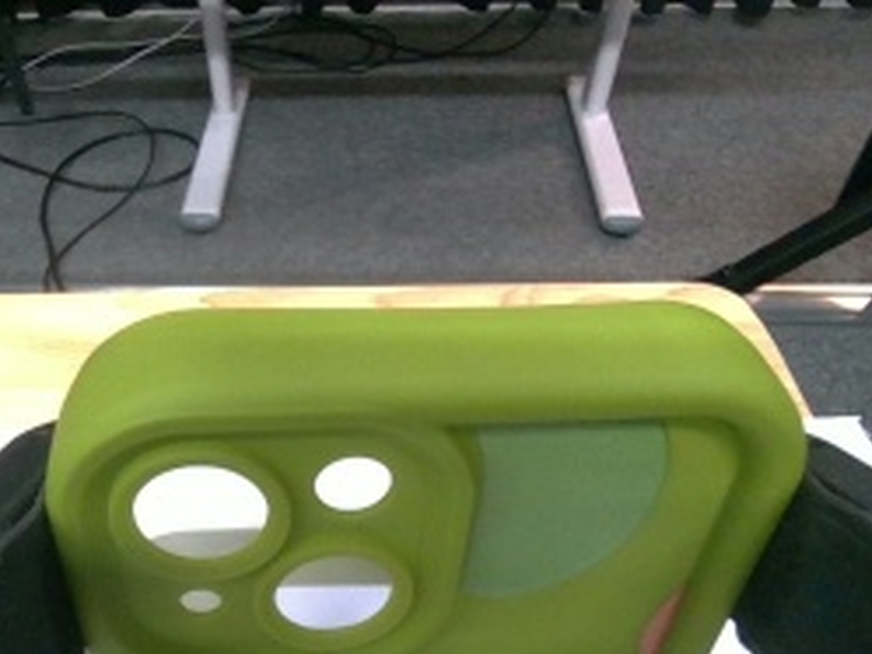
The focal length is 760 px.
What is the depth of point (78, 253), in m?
1.37
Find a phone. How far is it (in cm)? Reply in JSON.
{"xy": [411, 515], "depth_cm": 7.5}
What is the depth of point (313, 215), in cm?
143.0
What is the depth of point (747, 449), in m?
0.07
